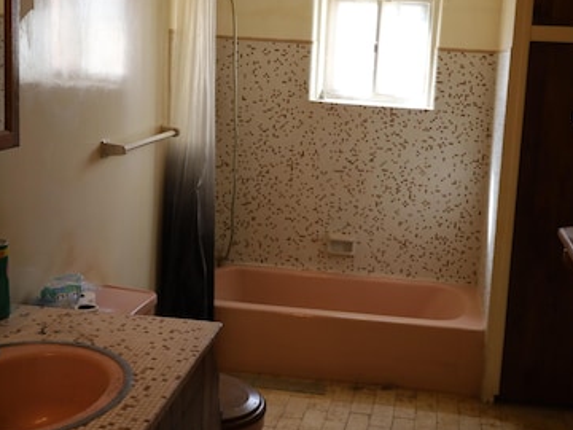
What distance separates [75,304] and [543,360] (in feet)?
7.12

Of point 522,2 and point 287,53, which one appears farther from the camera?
point 287,53

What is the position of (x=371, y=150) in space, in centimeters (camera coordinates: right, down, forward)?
(49, -37, 398)

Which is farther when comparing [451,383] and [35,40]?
[451,383]

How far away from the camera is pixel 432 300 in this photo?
395 centimetres

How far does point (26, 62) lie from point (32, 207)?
1.42ft

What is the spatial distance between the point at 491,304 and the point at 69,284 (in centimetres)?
193

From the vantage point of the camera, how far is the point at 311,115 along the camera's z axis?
4.01 metres

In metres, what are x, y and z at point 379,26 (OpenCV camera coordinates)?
(0.54, -1.08, 3.97)

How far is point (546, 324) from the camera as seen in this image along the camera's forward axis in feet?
10.6

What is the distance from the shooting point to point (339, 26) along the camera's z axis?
401 centimetres

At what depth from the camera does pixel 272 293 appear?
4.15m

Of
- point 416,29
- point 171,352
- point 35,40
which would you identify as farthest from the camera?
point 416,29

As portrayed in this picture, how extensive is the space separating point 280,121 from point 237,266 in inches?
34.8

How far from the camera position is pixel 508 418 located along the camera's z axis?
3.20m

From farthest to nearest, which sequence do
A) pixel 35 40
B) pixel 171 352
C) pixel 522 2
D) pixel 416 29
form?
pixel 416 29 → pixel 522 2 → pixel 35 40 → pixel 171 352

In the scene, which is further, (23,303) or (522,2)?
(522,2)

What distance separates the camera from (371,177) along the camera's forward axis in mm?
4011

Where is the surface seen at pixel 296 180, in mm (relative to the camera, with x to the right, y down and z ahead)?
(63, -201, 4104)

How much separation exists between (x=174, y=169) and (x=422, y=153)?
142cm

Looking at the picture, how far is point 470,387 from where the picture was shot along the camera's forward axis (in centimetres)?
338

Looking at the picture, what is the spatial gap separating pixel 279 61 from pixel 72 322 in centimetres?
245

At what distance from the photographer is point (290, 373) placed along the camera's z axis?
356 cm
